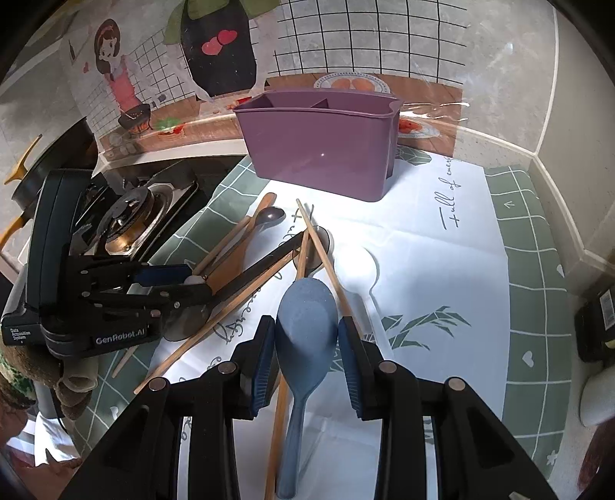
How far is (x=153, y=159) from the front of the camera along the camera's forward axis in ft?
1.584

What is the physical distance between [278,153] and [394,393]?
0.260m

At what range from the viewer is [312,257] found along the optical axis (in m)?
0.218

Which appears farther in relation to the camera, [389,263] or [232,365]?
[389,263]

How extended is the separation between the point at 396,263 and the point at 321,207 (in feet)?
0.341

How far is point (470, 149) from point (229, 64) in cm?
42.3

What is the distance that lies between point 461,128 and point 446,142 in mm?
35

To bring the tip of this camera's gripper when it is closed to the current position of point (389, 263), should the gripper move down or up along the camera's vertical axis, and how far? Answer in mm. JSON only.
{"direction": "up", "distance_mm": 35}

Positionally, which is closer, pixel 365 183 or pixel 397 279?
pixel 397 279

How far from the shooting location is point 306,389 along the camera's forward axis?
0.106 metres

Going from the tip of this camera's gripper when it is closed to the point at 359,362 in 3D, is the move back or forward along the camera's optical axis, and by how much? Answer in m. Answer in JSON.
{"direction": "back", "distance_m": 0.046}

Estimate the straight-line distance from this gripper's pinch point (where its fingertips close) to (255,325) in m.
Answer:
0.077

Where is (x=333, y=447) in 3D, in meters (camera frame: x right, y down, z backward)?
(0.018, 0.124, -0.122)

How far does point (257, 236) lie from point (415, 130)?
0.273 m

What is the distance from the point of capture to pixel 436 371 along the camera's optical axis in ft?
0.472

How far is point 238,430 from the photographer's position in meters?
0.135

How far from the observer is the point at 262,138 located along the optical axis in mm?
244

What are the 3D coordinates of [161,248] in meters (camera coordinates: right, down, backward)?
(-0.169, -0.015, -0.238)

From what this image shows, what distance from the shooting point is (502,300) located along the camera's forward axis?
6.31 inches

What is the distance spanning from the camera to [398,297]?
185 millimetres

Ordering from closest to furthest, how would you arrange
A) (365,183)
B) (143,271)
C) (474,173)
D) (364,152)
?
(143,271)
(364,152)
(365,183)
(474,173)

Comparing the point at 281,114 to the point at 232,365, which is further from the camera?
the point at 281,114

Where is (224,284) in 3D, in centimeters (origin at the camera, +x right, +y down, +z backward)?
(-7.7, 2.1, -21.3)

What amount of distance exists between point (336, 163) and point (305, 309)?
0.558 ft

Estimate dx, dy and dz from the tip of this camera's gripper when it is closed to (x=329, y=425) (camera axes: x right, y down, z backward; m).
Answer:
(0.015, 0.075, -0.004)

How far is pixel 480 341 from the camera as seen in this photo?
147 mm

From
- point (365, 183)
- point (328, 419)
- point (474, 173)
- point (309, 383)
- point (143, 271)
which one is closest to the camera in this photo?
point (309, 383)
